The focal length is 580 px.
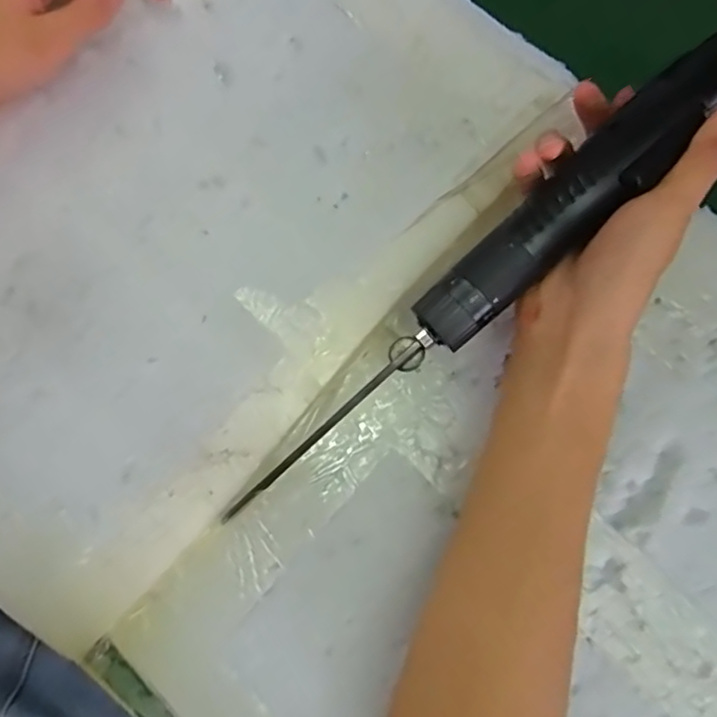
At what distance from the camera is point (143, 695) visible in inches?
12.71

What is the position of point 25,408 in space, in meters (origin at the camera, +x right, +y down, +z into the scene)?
(-0.193, 0.029, 0.327)

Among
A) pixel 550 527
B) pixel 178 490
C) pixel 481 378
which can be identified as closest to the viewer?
pixel 550 527

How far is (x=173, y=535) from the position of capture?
0.320 m

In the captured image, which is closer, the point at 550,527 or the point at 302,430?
the point at 550,527

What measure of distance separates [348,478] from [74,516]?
153 millimetres

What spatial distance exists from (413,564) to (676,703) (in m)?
0.154

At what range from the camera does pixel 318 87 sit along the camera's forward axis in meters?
0.373

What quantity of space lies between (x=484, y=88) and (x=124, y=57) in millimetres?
237

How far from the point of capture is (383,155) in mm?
364

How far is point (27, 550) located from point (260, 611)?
13.1 centimetres

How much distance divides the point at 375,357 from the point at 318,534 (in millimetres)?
105

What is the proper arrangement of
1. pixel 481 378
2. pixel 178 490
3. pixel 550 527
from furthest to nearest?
pixel 481 378, pixel 178 490, pixel 550 527

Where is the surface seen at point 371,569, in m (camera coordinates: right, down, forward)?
(0.006, 0.116, 0.335)

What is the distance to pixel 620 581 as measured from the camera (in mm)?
343

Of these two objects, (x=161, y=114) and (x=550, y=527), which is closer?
(x=550, y=527)

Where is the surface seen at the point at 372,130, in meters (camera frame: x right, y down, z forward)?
(0.009, -0.148, 0.368)

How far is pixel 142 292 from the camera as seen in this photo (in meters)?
0.339

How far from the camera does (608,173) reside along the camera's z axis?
0.299 meters

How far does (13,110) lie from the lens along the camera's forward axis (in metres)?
0.343

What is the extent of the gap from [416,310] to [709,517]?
204mm

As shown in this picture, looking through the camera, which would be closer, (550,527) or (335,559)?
(550,527)

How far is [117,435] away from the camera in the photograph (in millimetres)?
326
